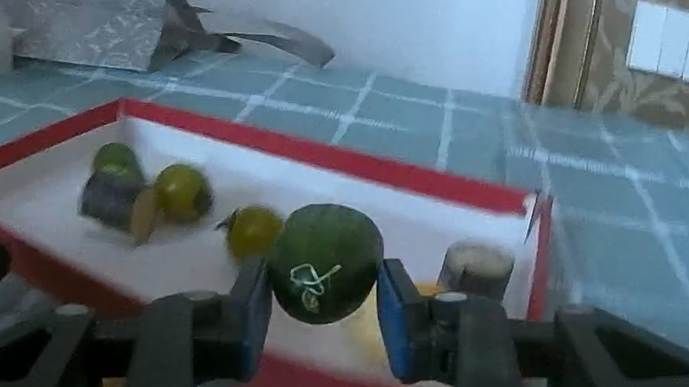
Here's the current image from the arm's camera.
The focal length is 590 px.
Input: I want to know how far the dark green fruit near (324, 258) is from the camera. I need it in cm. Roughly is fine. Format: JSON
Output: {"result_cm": 13}
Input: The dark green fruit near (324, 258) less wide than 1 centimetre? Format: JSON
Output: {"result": false}
